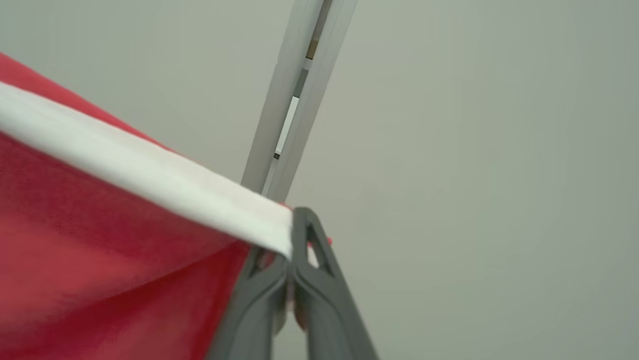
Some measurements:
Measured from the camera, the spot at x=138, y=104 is 23.8 inches away.
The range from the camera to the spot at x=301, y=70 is 21.7 inches.
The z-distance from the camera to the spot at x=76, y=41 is 23.5 inches.
